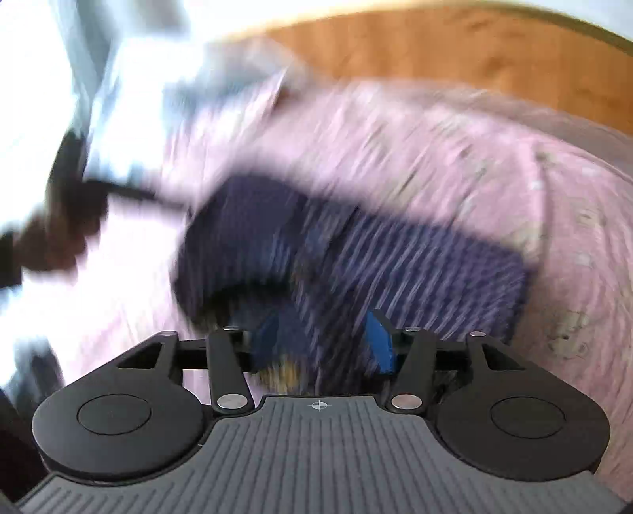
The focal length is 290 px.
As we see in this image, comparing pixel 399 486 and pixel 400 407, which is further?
pixel 400 407

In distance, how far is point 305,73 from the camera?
0.550 meters

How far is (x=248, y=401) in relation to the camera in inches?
2.42

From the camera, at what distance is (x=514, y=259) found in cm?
24.1

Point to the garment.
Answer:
(396,261)

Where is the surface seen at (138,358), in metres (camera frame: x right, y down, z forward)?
(-0.057, 0.027, 0.076)

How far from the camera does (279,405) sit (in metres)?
0.061

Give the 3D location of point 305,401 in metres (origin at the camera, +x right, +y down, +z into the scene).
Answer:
(-0.004, 0.030, 0.062)

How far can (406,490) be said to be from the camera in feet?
0.124

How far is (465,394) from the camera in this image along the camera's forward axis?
2.38 inches

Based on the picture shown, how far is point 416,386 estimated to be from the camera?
67 mm

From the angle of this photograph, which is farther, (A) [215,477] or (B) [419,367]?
(B) [419,367]

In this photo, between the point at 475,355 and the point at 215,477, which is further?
the point at 475,355

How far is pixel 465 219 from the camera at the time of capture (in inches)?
13.19

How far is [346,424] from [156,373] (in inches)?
1.98

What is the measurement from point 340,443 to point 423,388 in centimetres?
2.7

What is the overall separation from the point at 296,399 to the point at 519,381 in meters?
0.058
